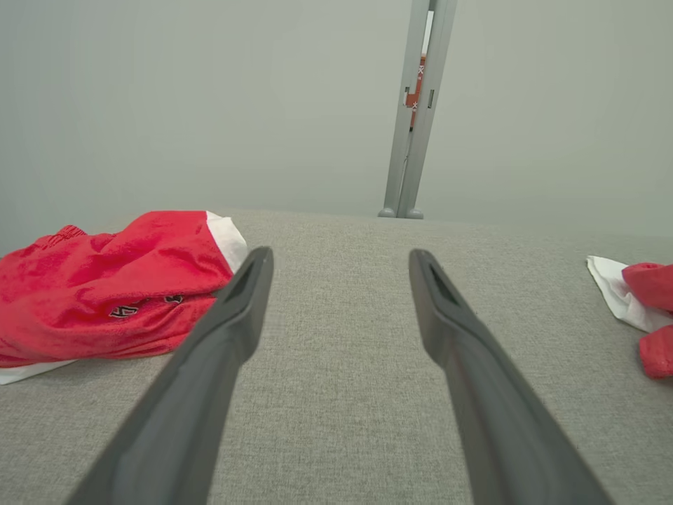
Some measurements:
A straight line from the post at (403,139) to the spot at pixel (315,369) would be 585 millimeters long.
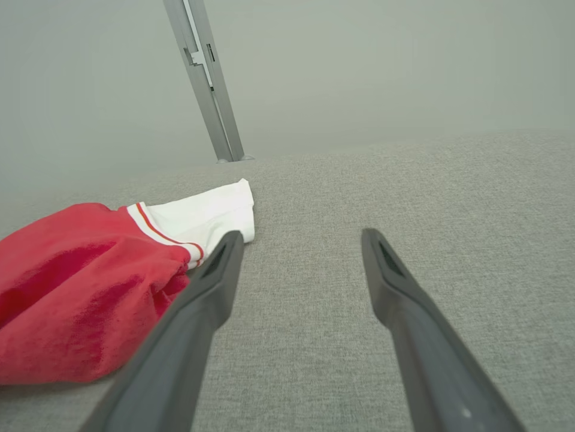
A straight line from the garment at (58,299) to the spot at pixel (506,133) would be 501 millimeters long.
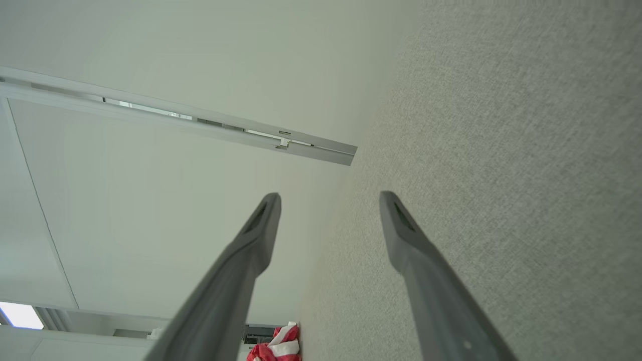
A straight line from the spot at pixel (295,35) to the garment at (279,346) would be 720 millimeters long.
